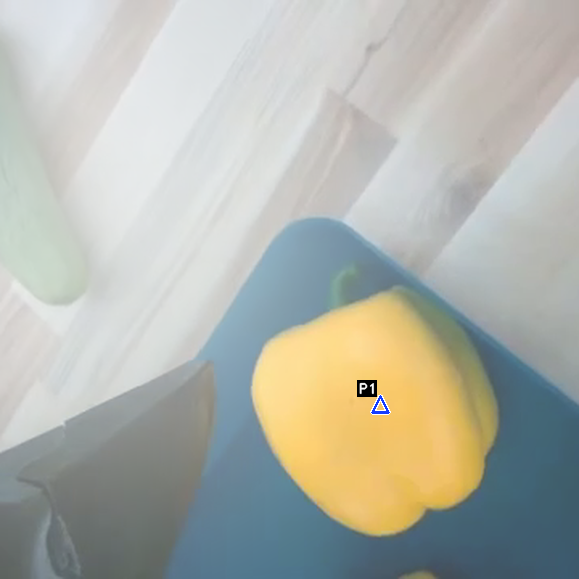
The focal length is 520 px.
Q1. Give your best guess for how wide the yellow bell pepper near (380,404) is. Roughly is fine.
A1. 3 in

